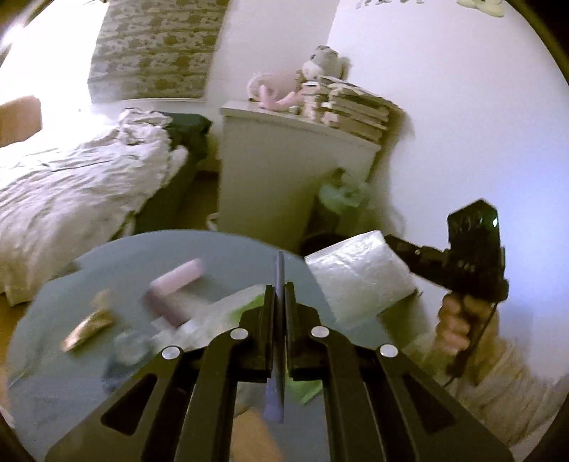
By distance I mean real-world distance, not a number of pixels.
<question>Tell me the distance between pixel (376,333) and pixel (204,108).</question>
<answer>Roughly 186.3 centimeters</answer>
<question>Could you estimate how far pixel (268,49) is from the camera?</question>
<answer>Roughly 126.5 centimeters</answer>
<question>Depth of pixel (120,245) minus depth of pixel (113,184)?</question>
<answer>Roughly -26.6 centimeters</answer>
